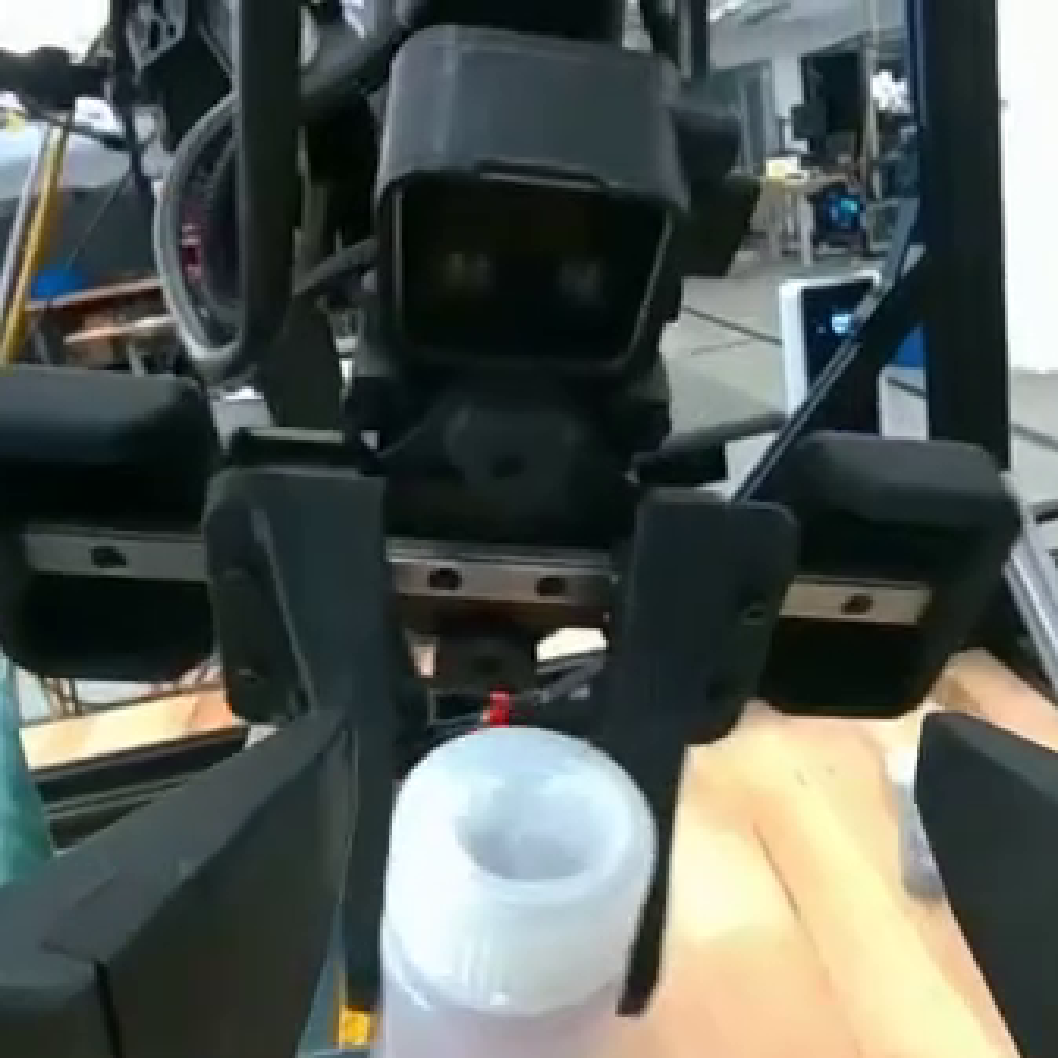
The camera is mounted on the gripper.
[INFO] the white cap seen at (x=522, y=852) width, estimated: 3 centimeters
[INFO] camera depth of the white cap seen at (x=522, y=852): 12 centimeters
